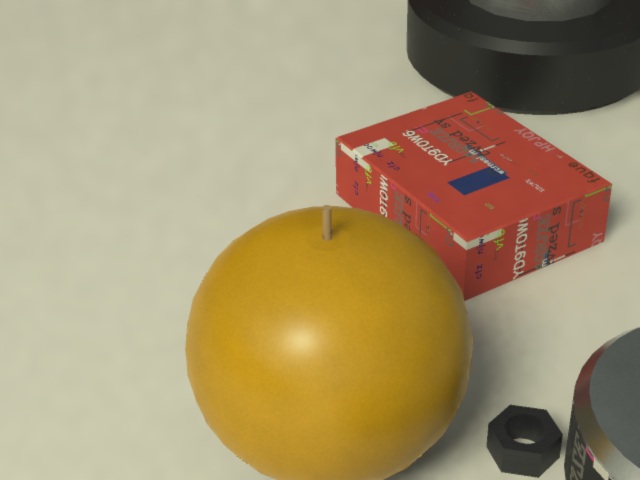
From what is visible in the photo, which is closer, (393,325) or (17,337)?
(393,325)

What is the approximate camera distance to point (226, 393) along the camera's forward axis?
1.095ft

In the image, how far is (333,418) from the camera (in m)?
0.324

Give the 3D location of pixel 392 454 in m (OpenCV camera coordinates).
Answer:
(0.020, 0.058, 0.336)

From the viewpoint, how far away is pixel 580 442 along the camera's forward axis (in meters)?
0.343

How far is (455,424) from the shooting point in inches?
15.33

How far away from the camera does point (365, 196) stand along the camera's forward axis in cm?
47.5

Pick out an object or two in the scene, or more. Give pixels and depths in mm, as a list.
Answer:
- box (475, 190): 448 mm

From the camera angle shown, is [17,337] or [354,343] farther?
[17,337]

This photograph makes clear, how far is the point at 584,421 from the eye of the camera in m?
0.343

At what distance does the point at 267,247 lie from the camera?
341 millimetres

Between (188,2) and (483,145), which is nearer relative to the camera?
(483,145)

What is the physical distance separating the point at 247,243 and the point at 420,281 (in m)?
0.050

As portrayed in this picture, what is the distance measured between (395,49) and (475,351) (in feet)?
0.731

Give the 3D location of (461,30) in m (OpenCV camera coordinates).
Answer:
(0.061, -0.090, 0.537)

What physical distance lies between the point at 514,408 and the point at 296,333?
91 millimetres

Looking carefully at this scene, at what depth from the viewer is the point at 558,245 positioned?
45.2cm

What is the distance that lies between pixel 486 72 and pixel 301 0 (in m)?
0.146
